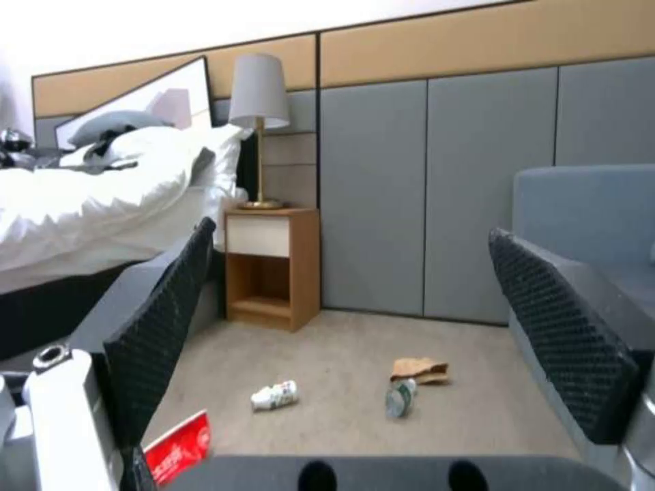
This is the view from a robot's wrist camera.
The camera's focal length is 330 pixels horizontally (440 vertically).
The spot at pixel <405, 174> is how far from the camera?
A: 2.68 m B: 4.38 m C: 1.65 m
C: 1.65 m
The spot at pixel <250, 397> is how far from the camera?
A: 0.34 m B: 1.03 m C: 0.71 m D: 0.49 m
B: 1.03 m
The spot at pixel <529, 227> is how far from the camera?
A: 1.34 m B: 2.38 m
A: 1.34 m
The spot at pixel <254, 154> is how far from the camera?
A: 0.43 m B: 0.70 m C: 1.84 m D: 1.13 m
C: 1.84 m
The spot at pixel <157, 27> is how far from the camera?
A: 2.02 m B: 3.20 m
A: 2.02 m
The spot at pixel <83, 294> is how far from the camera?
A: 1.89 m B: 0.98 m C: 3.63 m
B: 0.98 m
